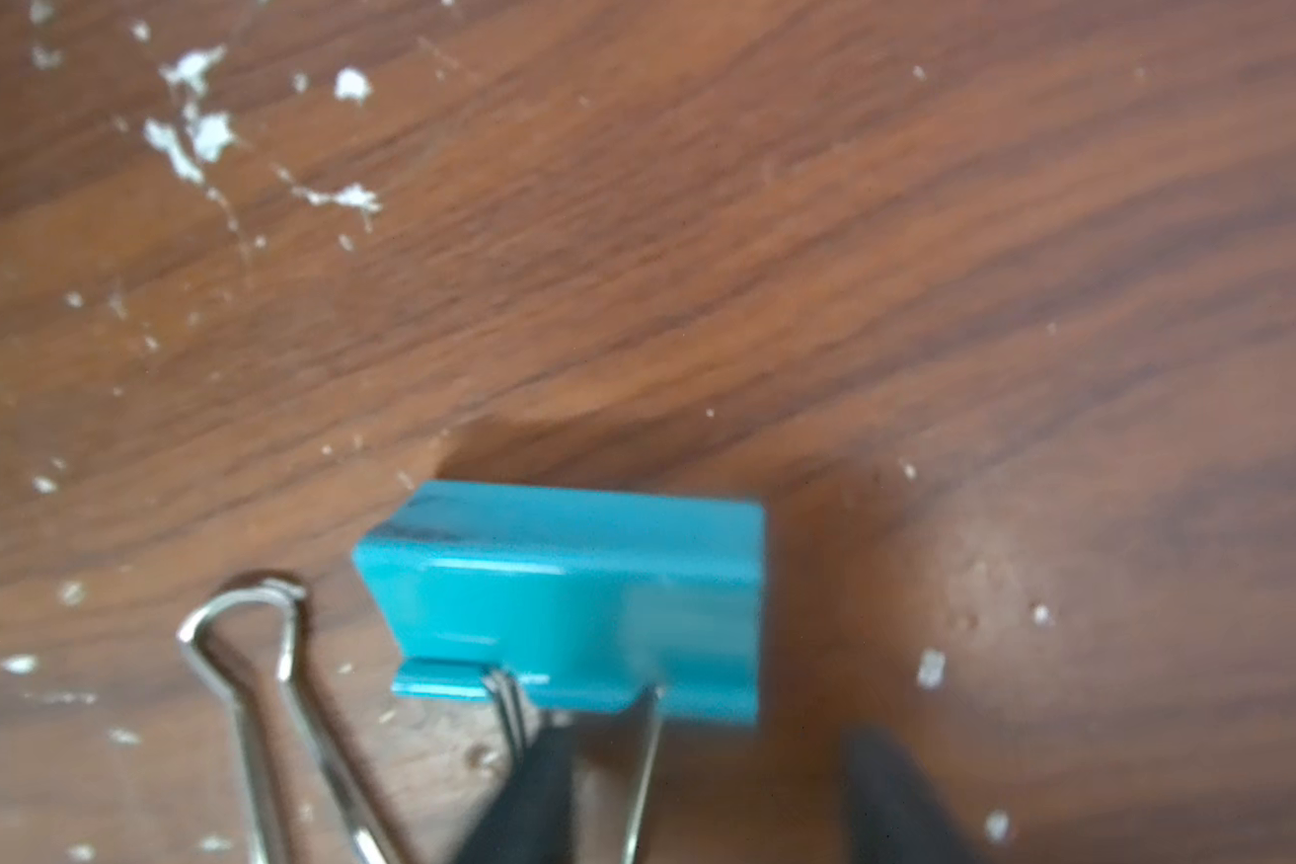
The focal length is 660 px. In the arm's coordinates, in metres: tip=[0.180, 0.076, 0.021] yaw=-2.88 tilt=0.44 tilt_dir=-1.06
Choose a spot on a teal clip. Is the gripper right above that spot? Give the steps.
Teal clip: at (575, 604)
Where the gripper would land: (704, 747)
Error right in the image ≈ -0.016 m
Error up in the image ≈ 0.025 m
Image right, in the arm's axes = (cos(yaw), sin(yaw)) = (cos(-2.88), sin(-2.88)) = (-0.966, -0.259)
Image up, in the arm's axes = (-sin(yaw), cos(yaw)) = (0.259, -0.966)
Move = error right × image right + error up × image up = -0.016 × (-0.966, -0.259) + 0.025 × (0.259, -0.966) = (0.022, -0.020) m
Goal = tip + move = (0.180, 0.076) + (0.022, -0.020) = (0.202, 0.056) m
Length of the move = √(0.022² + (-0.020)²) = 0.030 m
Lined up (within 0.02 m)? 0.030 ≥ 0.02, so no
